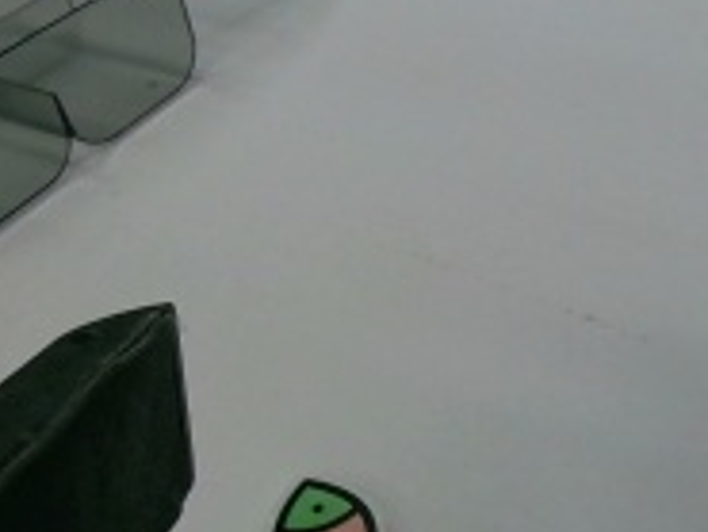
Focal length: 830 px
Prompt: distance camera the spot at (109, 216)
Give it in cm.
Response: 26.5 cm or so.

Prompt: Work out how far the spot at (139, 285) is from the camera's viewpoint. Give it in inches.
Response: 9.4 in.

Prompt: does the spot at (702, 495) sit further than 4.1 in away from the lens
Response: Yes.

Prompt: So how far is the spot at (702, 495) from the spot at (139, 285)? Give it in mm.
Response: I get 156 mm.

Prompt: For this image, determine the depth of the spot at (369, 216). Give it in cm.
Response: About 24.5 cm from the camera.

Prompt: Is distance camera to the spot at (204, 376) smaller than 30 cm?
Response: Yes.

